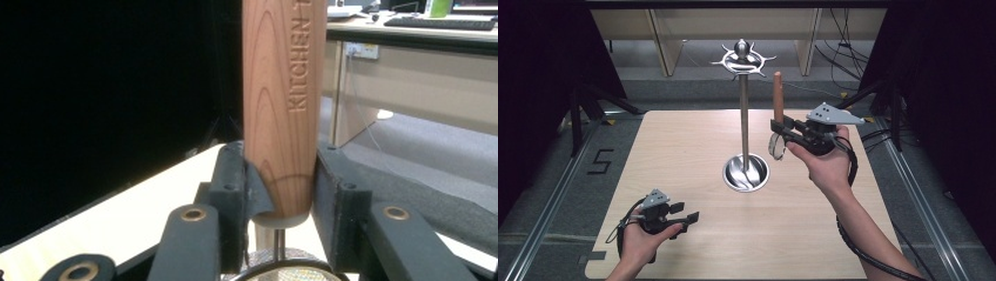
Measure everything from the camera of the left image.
please estimate depth for the surface at 197,51
Report lengths in feet. Answer in JSON.
=> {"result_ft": 4.6}
Camera-to-surface at 121,132 range? Report lengths in feet. Answer in JSON.
=> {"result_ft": 4.1}
Give the depth of the surface at 72,233 relative to the camera. Report lengths in feet. Answer in JSON.
=> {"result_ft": 1.6}
depth of the surface at 382,60
Report lengths in feet. Answer in JSON.
=> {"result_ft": 5.0}
